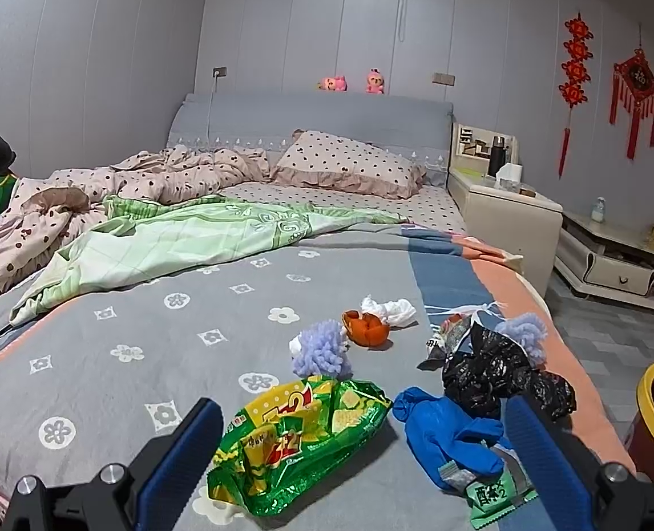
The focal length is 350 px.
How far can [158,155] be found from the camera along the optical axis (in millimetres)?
1772

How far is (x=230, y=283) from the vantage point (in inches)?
24.71

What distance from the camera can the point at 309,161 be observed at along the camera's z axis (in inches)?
72.70

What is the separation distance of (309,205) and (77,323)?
3.444ft

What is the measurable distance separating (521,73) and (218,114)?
2.186 metres

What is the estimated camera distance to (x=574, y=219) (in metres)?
1.947

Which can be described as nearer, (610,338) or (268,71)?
(610,338)

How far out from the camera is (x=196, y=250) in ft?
2.415

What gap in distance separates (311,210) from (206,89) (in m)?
1.972

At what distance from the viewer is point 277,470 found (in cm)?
21.8

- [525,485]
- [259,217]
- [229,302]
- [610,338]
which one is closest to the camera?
[525,485]

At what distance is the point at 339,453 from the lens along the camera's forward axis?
243 mm

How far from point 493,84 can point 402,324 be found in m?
2.345

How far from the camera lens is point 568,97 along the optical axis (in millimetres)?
1927

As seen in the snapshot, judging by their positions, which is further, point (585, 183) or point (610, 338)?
point (585, 183)

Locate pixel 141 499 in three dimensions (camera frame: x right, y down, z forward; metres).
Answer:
(-0.044, 0.050, 0.058)

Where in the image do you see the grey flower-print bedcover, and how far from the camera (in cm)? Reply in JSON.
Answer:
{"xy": [134, 369], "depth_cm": 36.5}

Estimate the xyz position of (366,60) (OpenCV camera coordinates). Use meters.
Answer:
(0.245, -1.492, 2.215)
